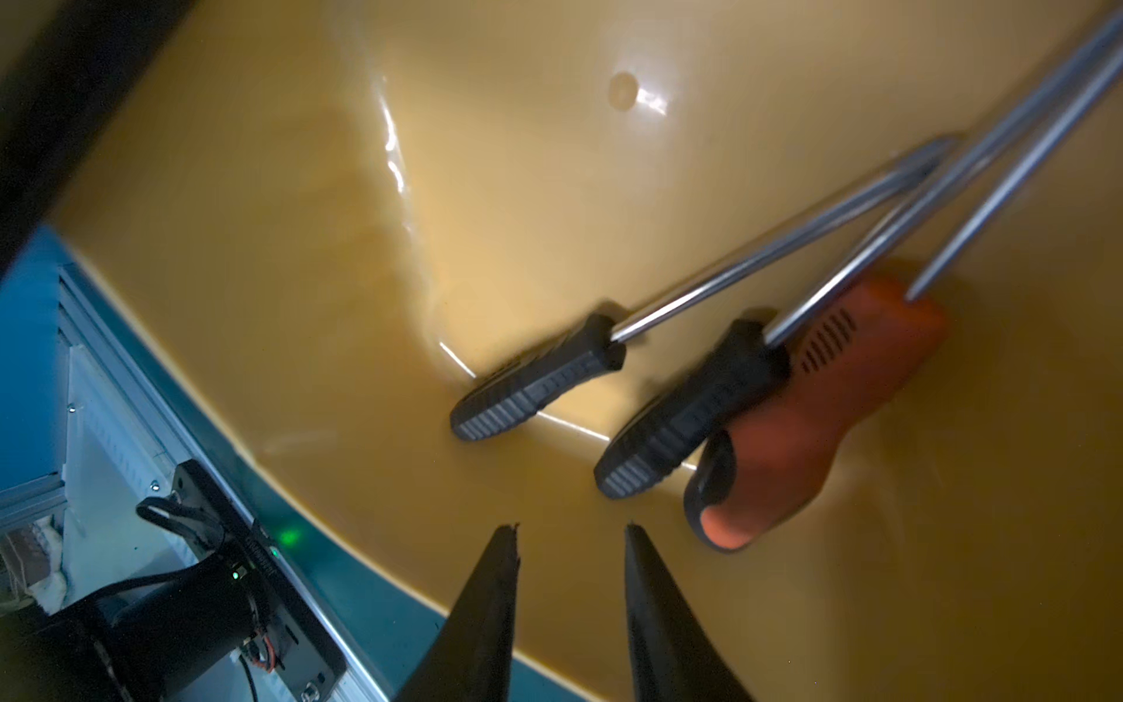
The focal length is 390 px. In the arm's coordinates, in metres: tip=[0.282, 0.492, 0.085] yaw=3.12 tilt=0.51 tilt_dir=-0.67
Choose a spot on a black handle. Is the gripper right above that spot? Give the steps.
Black handle: at (551, 369)
Spot straight below the gripper: (604, 495)
Offset right in the picture ~ -0.013 m
Offset up in the picture ~ 0.040 m
Picture right, in the arm's axes = (cos(yaw), sin(yaw)) = (cos(3.12), sin(3.12)) = (-1.000, 0.022)
Picture up, in the arm's axes = (-sin(yaw), cos(yaw)) = (-0.022, -1.000)
Move = offset right * picture right + offset up * picture up = -0.013 * (-1.000, 0.022) + 0.040 * (-0.022, -1.000) = (0.012, -0.040) m
Goal = tip + move = (0.282, 0.492) + (0.012, -0.040) = (0.294, 0.452) m
Distance to move = sqrt(0.012**2 + (-0.040)**2) = 0.042 m
Lined up (within 0.02 m)? 0.042 >= 0.02, so no
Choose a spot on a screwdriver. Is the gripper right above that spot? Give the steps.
Screwdriver: at (743, 371)
Spot straight below the gripper: (604, 495)
Offset right in the picture ~ 0.037 m
Offset up in the picture ~ 0.044 m
Picture right, in the arm's axes = (cos(yaw), sin(yaw)) = (cos(3.12), sin(3.12)) = (-1.000, 0.022)
Picture up, in the arm's axes = (-sin(yaw), cos(yaw)) = (-0.022, -1.000)
Move = offset right * picture right + offset up * picture up = 0.037 * (-1.000, 0.022) + 0.044 * (-0.022, -1.000) = (-0.038, -0.043) m
Goal = tip + move = (0.282, 0.492) + (-0.038, -0.043) = (0.244, 0.449) m
Distance to move = sqrt((-0.038)**2 + (-0.043)**2) = 0.057 m
Lined up (within 0.02 m)? 0.057 >= 0.02, so no
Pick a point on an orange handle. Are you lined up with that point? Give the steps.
Orange handle: at (816, 403)
Spot straight below the gripper: (604, 495)
Offset right in the picture ~ 0.052 m
Offset up in the picture ~ 0.038 m
Picture right, in the arm's axes = (cos(yaw), sin(yaw)) = (cos(3.12), sin(3.12)) = (-1.000, 0.022)
Picture up, in the arm's axes = (-sin(yaw), cos(yaw)) = (-0.022, -1.000)
Move = offset right * picture right + offset up * picture up = 0.052 * (-1.000, 0.022) + 0.038 * (-0.022, -1.000) = (-0.053, -0.037) m
Goal = tip + move = (0.282, 0.492) + (-0.053, -0.037) = (0.229, 0.455) m
Distance to move = sqrt((-0.053)**2 + (-0.037)**2) = 0.065 m
Lined up (within 0.02 m)? 0.065 >= 0.02, so no
